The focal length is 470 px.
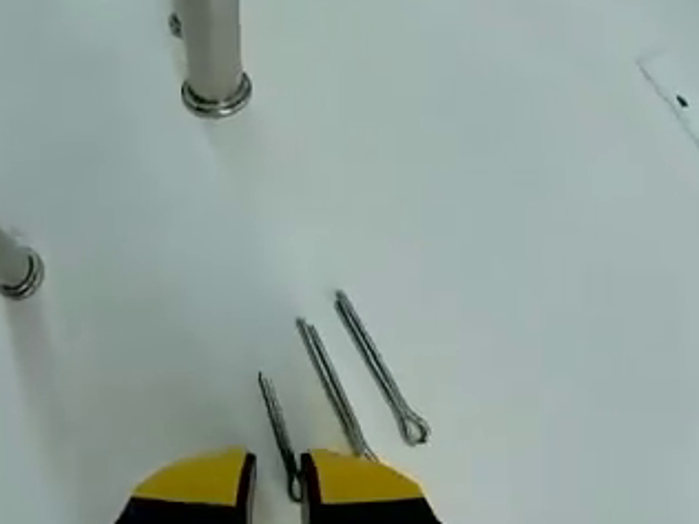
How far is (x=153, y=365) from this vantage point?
12.6 cm

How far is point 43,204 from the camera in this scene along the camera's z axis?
0.14 meters

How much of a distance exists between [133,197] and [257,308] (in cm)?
5.7

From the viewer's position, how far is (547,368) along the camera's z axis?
0.15 meters

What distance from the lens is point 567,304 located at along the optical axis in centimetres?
16.2

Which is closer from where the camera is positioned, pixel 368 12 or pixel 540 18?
pixel 368 12

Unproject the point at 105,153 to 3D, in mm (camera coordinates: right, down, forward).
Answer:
(-86, -39, 148)

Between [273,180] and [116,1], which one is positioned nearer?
[273,180]

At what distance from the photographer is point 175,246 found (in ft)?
0.46

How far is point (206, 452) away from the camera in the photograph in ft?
0.40

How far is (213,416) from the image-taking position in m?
0.12

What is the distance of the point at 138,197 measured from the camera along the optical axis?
0.473 feet

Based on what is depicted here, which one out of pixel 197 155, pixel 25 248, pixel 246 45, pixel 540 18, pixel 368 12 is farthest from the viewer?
pixel 540 18

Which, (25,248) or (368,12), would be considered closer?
(25,248)

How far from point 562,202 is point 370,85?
0.09 meters

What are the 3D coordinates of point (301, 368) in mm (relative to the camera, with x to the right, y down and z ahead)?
(-13, 31, 135)

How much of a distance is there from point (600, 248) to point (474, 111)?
0.08 metres

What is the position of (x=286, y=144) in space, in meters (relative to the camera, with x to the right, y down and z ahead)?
(-0.022, -0.042, 0.163)

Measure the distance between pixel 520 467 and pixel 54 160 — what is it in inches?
7.66

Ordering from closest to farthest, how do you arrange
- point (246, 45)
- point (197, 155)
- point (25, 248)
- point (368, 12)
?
point (25, 248)
point (197, 155)
point (246, 45)
point (368, 12)

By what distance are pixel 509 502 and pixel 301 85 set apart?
16.9cm

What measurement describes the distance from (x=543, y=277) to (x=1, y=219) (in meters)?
0.20

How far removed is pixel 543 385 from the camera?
0.487 feet
